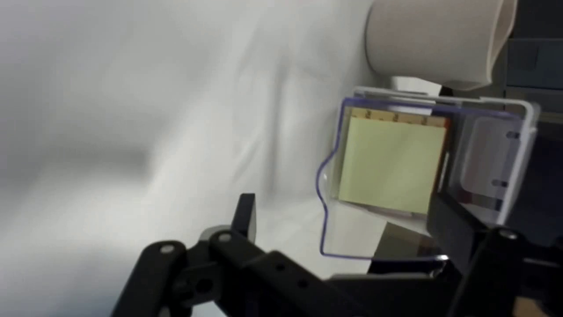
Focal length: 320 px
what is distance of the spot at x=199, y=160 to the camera 18.7 cm
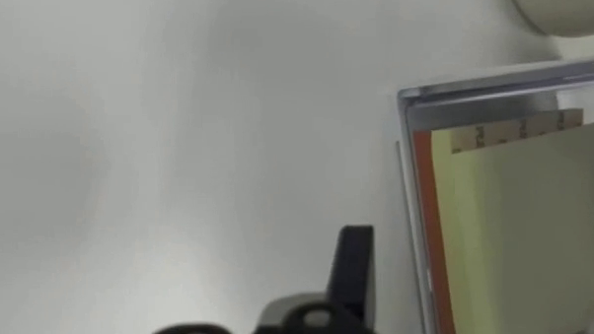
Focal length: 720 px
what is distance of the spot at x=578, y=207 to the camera 26.3 cm
